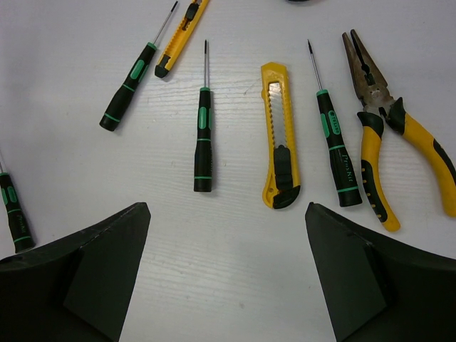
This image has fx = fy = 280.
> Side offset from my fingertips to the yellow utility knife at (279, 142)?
Right: 1.8 inches
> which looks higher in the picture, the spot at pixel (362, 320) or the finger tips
The finger tips
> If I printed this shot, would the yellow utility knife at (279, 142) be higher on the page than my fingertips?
Yes
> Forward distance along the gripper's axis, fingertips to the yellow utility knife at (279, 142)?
3.8 inches
